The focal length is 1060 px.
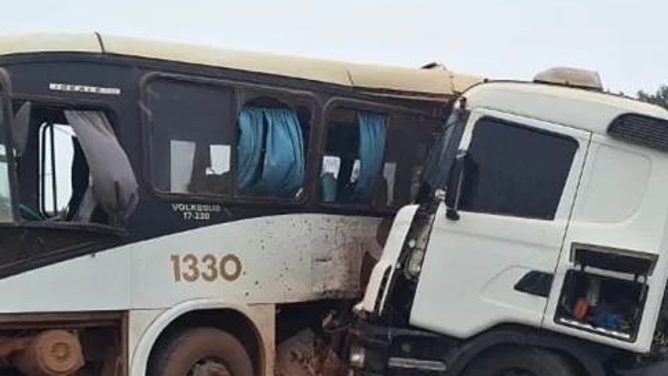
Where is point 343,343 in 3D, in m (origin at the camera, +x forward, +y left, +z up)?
(9.34, -0.09, -1.37)

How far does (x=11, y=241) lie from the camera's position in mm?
8075

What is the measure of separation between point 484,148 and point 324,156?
1.56 m

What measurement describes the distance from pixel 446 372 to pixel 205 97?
3027mm

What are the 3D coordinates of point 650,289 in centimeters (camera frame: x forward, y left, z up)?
(851, -258, -83)

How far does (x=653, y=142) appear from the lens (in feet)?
28.0

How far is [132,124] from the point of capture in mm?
8617

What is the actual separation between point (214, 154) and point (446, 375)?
2.66 m

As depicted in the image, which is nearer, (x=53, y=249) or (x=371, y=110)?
(x=53, y=249)

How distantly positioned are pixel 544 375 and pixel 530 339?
0.34 m

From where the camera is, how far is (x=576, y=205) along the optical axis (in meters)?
8.55

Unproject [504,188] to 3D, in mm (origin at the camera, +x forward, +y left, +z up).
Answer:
(8626, -1400, 0)

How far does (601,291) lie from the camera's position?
857 centimetres

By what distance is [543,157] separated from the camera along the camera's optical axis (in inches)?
340

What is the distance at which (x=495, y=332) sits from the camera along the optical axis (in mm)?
8483

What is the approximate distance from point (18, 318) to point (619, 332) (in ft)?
15.4

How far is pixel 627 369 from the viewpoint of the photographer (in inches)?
344

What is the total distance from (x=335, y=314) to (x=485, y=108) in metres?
2.36

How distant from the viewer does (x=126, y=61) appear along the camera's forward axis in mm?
8657
